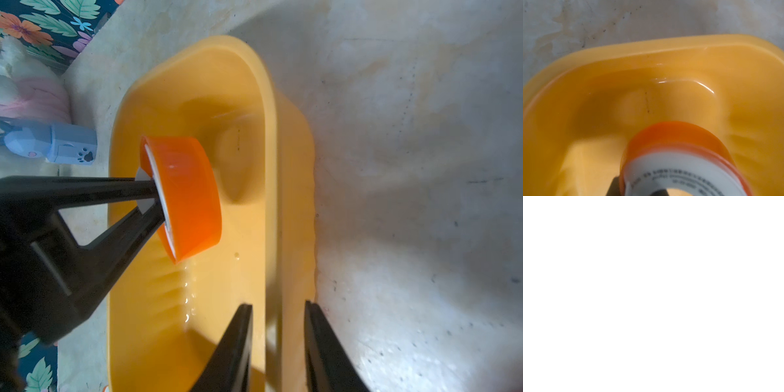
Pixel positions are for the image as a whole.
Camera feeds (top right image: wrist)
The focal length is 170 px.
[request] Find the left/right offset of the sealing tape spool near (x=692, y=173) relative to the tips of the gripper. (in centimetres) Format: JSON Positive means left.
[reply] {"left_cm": -2.2}
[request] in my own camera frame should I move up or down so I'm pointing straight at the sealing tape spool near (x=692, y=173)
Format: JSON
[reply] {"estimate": "up"}
